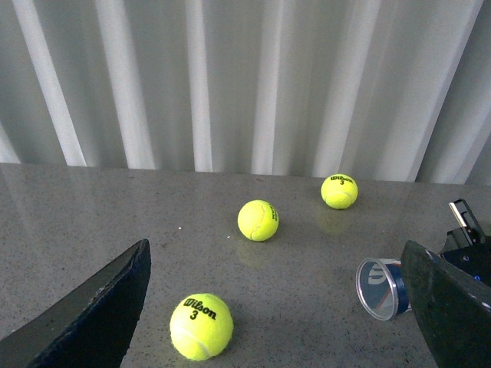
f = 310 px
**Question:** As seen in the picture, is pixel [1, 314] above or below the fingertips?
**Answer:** below

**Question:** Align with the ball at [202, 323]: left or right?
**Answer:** left

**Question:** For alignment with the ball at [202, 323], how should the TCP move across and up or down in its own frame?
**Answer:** left by 53 millimetres / down by 207 millimetres

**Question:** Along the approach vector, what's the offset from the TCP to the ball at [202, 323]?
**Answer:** about 124 millimetres

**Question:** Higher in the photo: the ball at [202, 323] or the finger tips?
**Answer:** the finger tips

